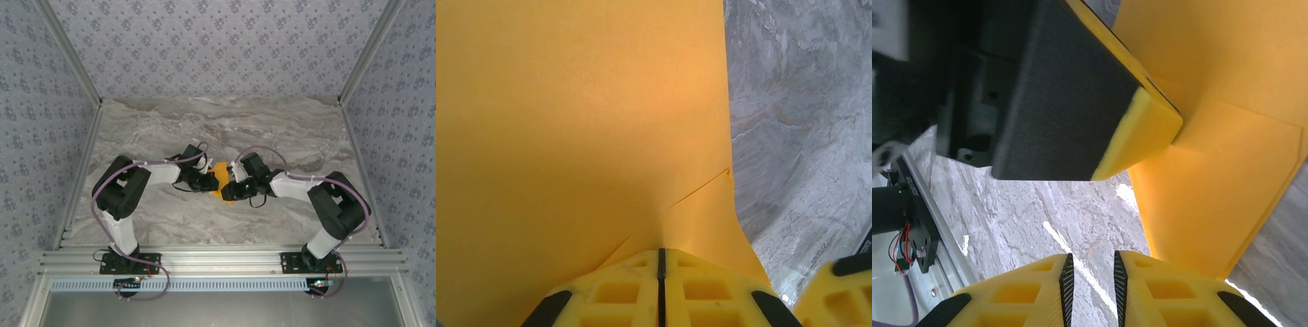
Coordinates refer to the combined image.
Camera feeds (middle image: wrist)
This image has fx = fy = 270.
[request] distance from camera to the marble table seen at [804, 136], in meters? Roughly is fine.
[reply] 0.15 m
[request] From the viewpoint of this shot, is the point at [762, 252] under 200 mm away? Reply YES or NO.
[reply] YES
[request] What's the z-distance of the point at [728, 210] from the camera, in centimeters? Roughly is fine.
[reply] 12 cm
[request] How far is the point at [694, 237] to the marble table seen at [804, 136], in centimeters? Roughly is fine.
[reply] 10 cm
